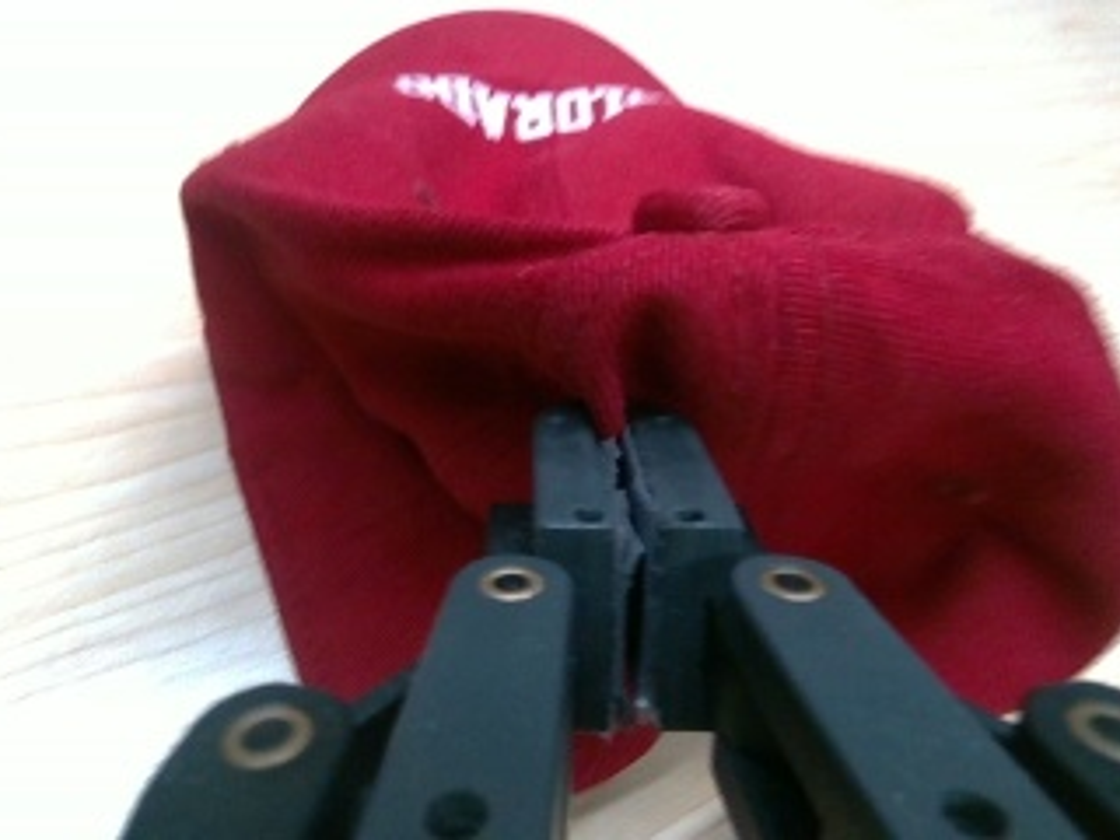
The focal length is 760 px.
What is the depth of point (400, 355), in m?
0.131
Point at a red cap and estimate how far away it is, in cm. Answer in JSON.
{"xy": [502, 239], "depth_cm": 11.1}
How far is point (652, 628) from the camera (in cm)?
8.1
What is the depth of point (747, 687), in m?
0.069
